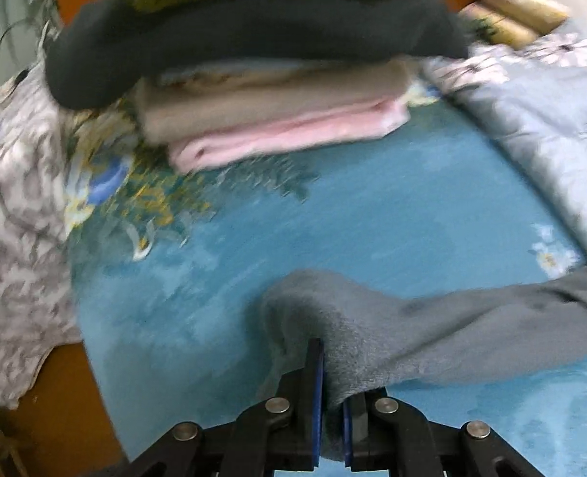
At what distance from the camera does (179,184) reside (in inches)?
11.80

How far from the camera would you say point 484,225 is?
296mm

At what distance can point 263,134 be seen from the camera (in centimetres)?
30.5

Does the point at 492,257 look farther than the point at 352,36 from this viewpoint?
Yes

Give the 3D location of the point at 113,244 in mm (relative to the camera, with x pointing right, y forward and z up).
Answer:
(-183, 263, -3)

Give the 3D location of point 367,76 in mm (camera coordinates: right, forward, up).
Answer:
(76, 289, 181)

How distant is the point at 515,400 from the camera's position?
0.635 feet

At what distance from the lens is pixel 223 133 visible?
287 millimetres

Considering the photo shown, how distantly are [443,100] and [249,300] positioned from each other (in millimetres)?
462

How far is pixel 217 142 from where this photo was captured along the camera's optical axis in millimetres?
289

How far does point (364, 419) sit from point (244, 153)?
0.939 ft

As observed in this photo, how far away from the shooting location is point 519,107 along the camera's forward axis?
14.26 inches

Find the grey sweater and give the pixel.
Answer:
[442,330]

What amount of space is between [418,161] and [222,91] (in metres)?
0.242

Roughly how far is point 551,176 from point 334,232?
1.157ft

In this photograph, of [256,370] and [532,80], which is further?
[532,80]

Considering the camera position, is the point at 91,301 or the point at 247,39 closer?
the point at 247,39

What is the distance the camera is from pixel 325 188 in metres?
0.306
